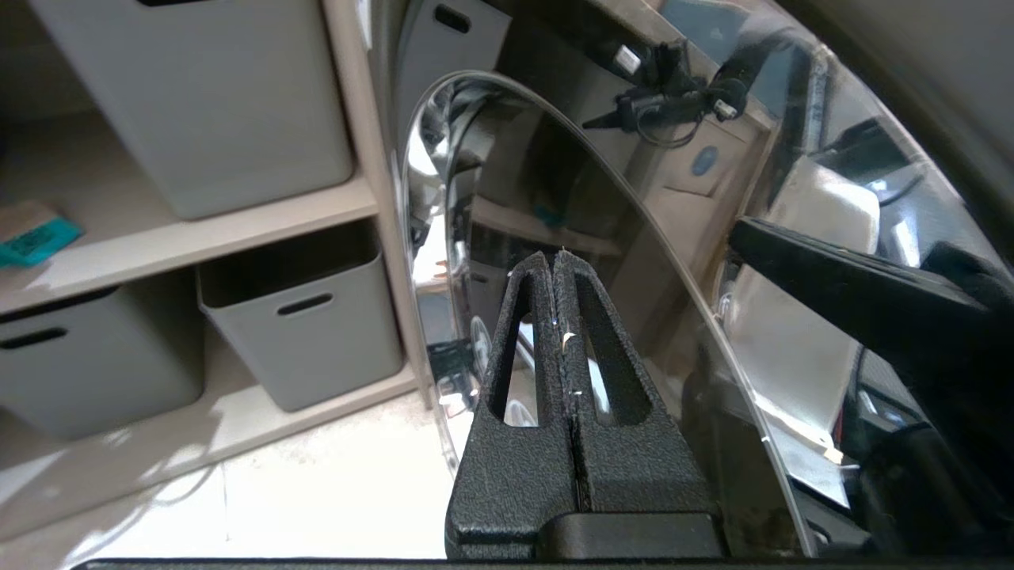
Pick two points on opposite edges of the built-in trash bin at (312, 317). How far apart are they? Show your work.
Real span ≈ 23.8 cm
Opposite edges: (229, 342), (389, 296)
Span in the image = √((389 - 229)² + (342 - 296)²) = 166 px
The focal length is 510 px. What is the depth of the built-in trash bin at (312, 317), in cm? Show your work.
Depth = focal length × real span / span in the image = 510 × 23.8 / 166 = 73.1 cm
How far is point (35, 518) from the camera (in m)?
0.797
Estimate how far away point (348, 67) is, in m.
0.537
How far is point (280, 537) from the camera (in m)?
0.806
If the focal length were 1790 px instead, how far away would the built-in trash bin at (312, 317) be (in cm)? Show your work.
Depth = focal length × real span / span in the image = 1790 × 23.8 / 166 = 256.6 cm
